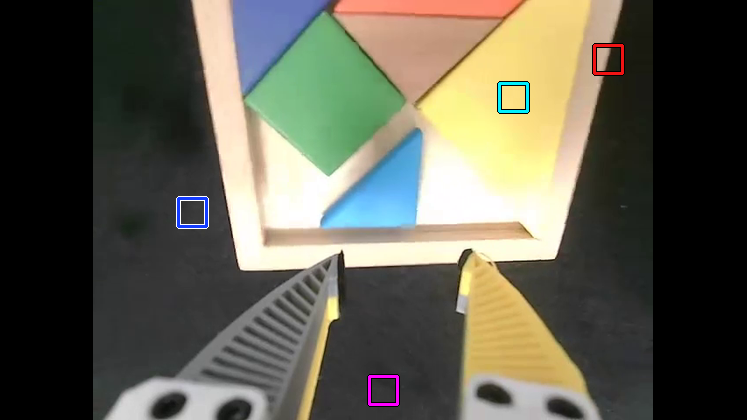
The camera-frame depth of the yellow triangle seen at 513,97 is 0.131 metres.
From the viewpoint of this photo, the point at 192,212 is 0.144 metres away.
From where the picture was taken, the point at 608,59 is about 0.131 metres away.
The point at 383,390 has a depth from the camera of 0.191 metres.
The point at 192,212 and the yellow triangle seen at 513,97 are 0.118 metres apart.
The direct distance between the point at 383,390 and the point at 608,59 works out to 0.165 metres.
